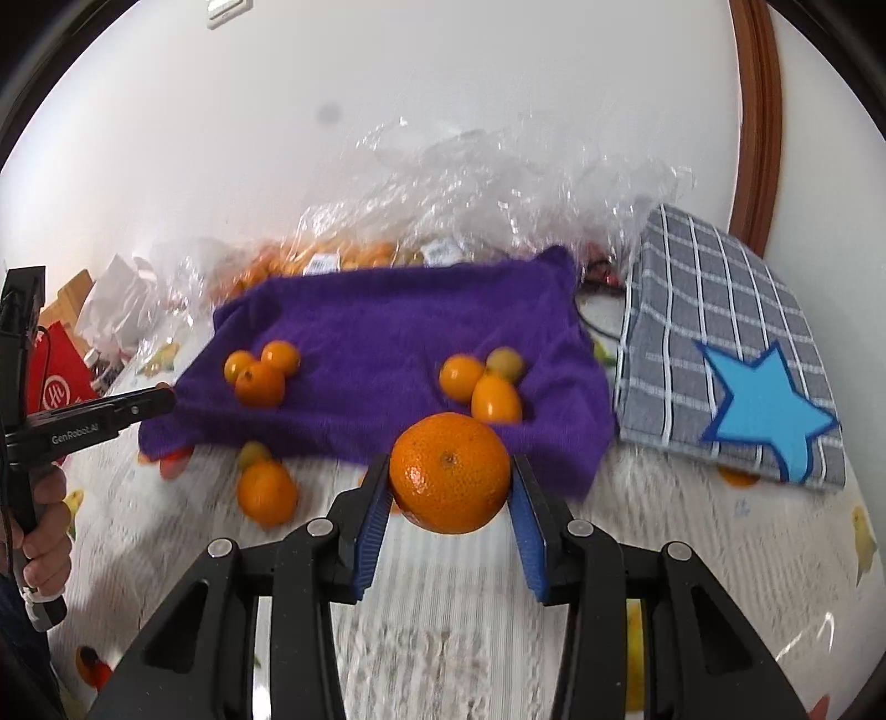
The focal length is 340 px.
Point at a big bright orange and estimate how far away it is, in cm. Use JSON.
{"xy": [450, 463], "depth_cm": 10.2}
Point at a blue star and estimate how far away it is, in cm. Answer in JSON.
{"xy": [740, 421], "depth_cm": 17.6}
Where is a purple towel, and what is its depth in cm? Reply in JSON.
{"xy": [374, 336], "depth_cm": 31.0}
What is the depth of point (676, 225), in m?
0.300
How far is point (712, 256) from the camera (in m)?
0.276
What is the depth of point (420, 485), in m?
0.100
